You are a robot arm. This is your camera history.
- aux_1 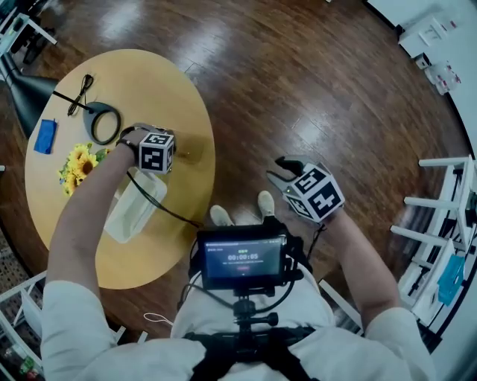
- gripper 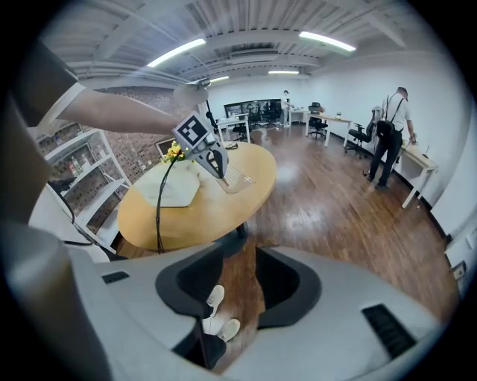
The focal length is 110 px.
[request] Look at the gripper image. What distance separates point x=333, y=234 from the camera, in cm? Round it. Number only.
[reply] 84
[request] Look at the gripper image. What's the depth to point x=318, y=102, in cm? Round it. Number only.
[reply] 309
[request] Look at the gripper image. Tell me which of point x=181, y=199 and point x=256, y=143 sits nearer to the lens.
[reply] point x=181, y=199
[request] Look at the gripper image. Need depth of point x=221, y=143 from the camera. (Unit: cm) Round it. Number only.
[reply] 31
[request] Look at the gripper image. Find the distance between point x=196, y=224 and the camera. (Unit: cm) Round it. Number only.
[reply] 32
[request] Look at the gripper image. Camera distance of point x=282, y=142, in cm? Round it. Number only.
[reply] 287
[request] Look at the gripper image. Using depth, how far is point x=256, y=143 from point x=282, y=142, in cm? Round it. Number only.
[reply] 73
